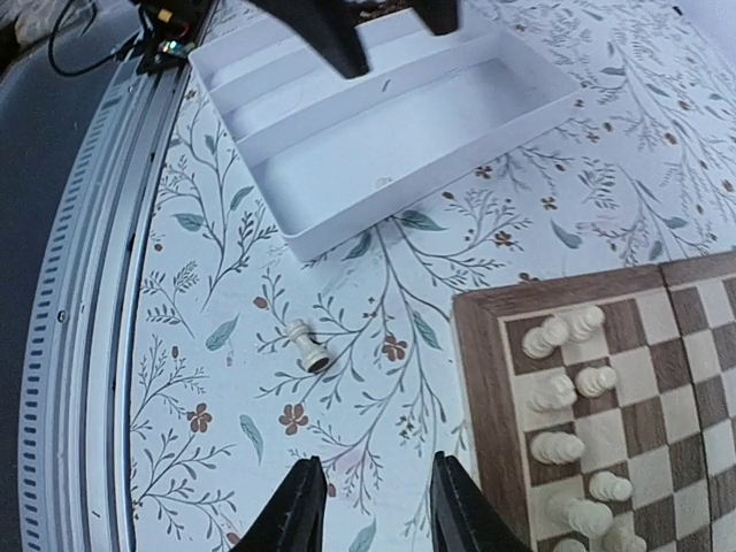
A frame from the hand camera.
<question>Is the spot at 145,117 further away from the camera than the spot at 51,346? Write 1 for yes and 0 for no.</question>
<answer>1</answer>
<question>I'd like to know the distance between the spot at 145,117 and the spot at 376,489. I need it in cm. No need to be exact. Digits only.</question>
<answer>40</answer>
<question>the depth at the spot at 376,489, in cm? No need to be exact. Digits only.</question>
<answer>20</answer>
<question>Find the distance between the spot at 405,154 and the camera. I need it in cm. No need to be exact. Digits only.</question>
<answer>29</answer>
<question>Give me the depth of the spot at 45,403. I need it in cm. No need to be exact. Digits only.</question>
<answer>23</answer>
